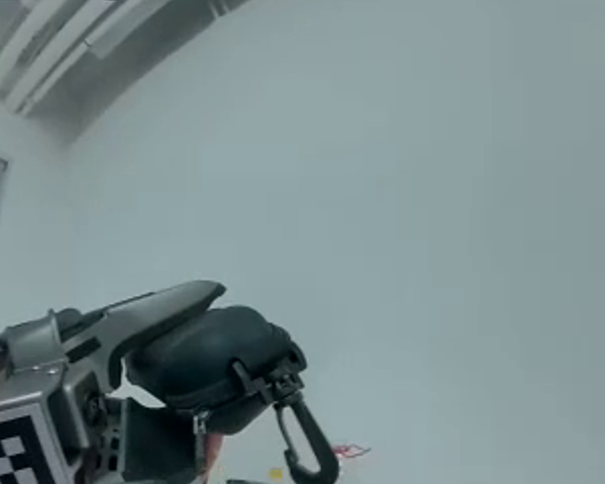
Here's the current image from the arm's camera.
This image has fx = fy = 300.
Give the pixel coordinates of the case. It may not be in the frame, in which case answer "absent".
column 214, row 349

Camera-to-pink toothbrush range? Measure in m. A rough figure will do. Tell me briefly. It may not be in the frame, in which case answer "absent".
absent

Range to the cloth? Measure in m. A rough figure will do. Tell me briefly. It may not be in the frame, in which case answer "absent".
absent

